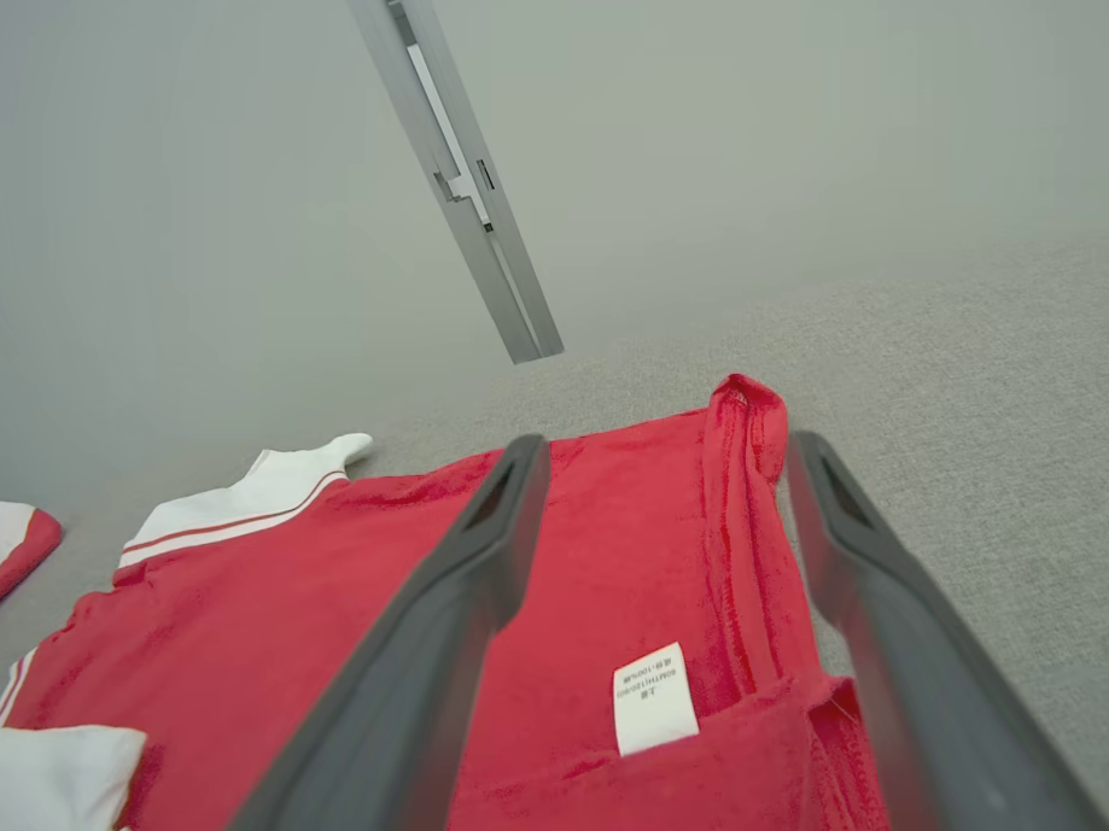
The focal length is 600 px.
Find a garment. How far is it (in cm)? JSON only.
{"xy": [197, 654], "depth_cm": 28.7}
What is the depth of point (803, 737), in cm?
16.9
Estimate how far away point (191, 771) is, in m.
0.235
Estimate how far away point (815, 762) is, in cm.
16.7
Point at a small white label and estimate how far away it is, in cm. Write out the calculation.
Position in the image: (653, 717)
Edge pixels: (641, 659), (660, 743)
Size in pixels = √((660 − 641)² + (743 − 659)²) = 86 px
True size ≈ 2.8 cm
Depth = focal length × true size ÷ size in pixels = 600 × 2.8 ÷ 86 = 19.5 cm
